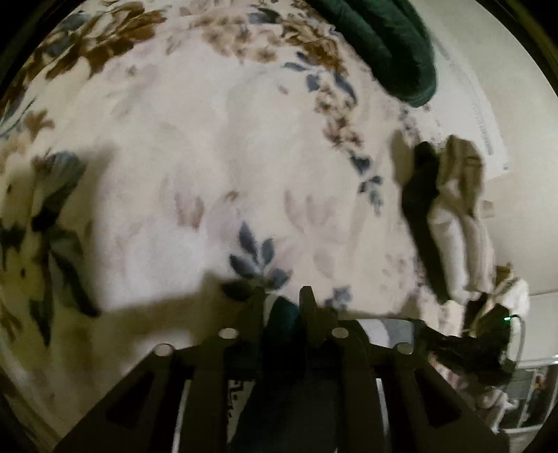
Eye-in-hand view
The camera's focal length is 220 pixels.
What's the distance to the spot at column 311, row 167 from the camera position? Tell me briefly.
Around 17 centimetres.
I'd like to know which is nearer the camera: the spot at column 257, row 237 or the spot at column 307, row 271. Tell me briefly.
Pretty sure it's the spot at column 257, row 237.
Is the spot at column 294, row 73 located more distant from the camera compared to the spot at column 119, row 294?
Yes
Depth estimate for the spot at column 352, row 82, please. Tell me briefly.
Roughly 25 centimetres from the viewpoint.
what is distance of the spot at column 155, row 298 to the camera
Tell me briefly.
10 centimetres or so.
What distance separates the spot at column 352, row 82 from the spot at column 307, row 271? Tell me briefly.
Roughly 29 centimetres in a straight line.
